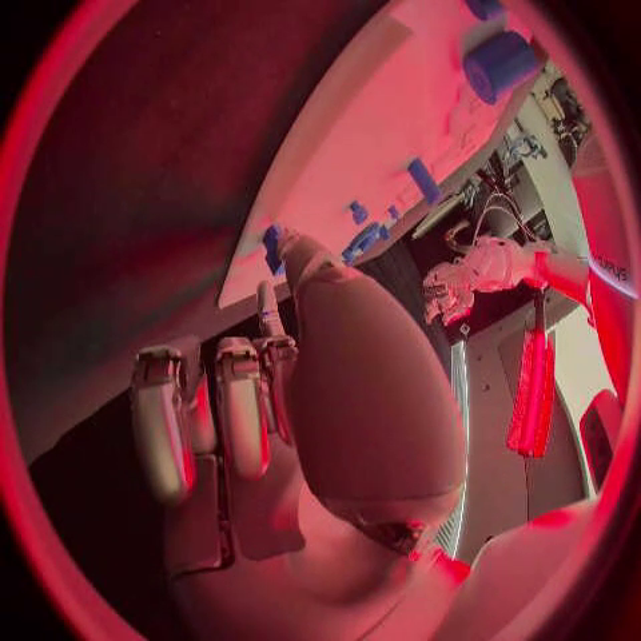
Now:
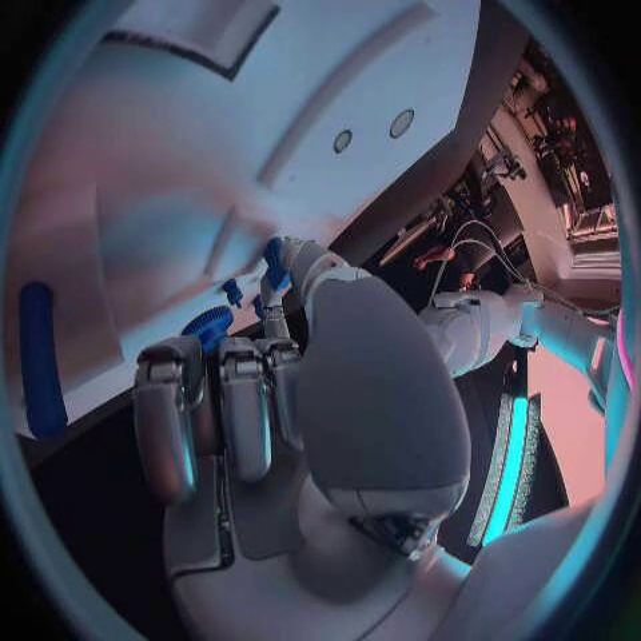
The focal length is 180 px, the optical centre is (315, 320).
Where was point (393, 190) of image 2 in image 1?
[453, 172]
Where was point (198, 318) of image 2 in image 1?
[372, 224]
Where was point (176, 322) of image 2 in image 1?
[368, 221]
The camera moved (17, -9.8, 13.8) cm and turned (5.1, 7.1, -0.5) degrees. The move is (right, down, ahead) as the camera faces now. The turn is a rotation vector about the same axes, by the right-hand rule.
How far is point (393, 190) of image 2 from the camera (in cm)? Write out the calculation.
Same point in image 1: (453, 172)
Lens distortion: too large to triangulate
Depth by eye ≈ 20.1 cm
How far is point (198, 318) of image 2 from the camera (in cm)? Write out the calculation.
Same point in image 1: (372, 224)
Lens distortion: too large to triangulate
Depth by eye ≈ 15.1 cm
